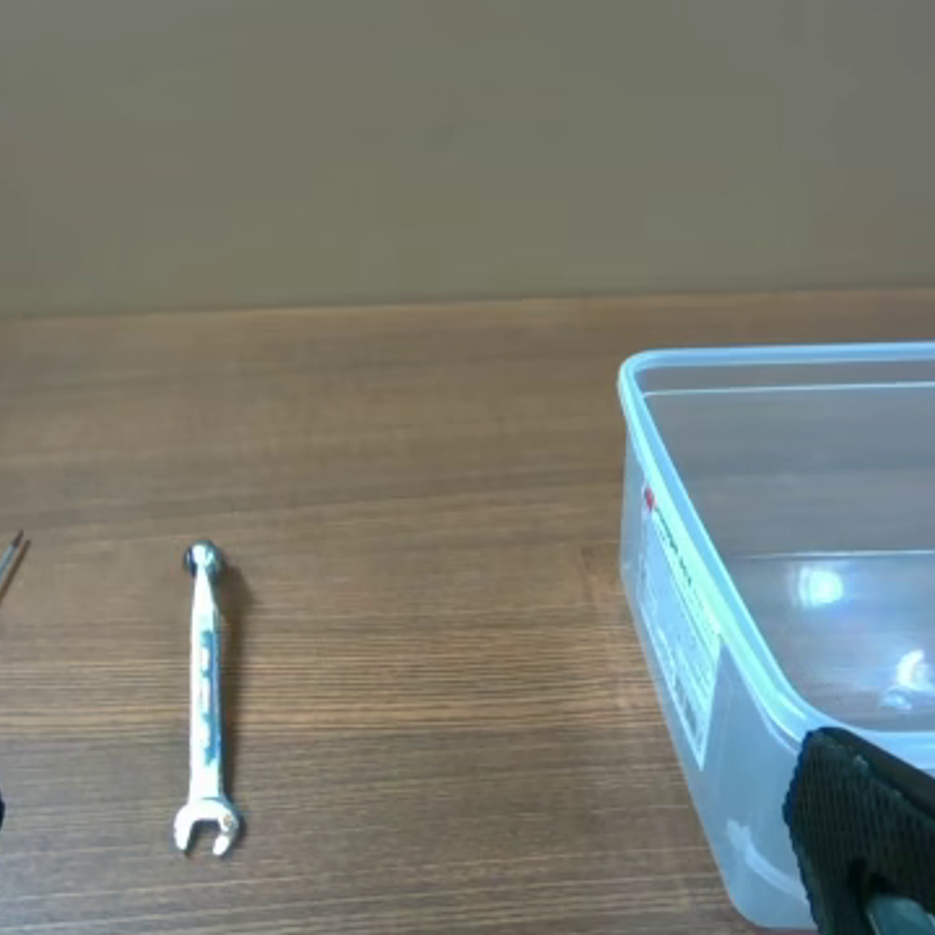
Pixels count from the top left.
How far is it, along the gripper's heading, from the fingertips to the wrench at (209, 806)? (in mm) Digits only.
124

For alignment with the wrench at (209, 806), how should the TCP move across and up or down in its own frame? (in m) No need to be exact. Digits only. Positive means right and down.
[-0.06, 0.14]

